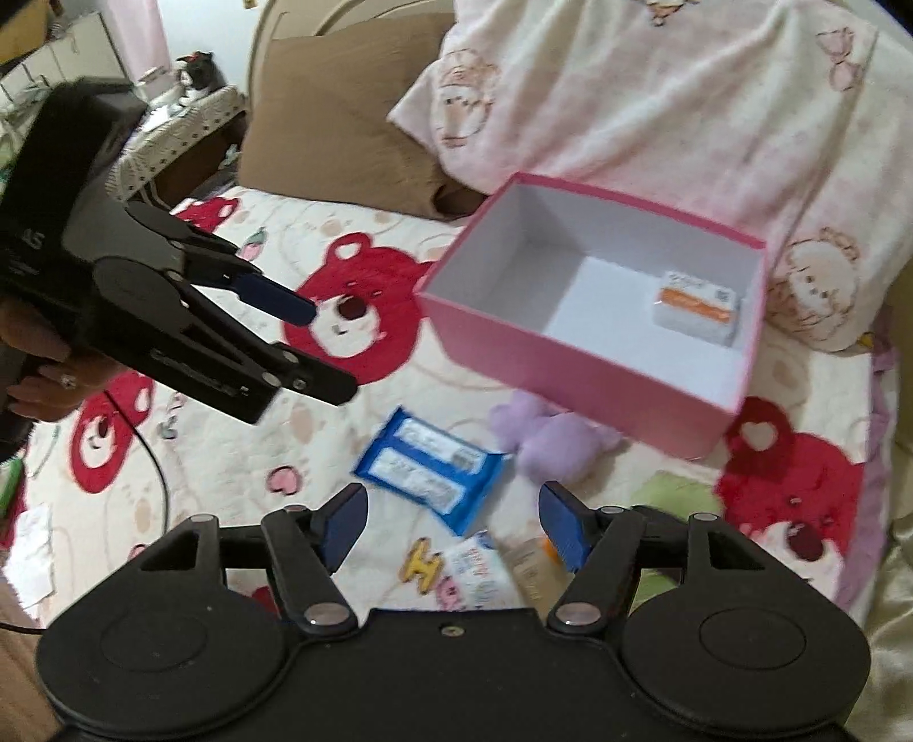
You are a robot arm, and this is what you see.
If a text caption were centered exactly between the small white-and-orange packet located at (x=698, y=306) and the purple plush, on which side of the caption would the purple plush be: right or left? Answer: left
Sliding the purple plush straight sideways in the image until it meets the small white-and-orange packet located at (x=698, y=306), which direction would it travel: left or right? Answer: right
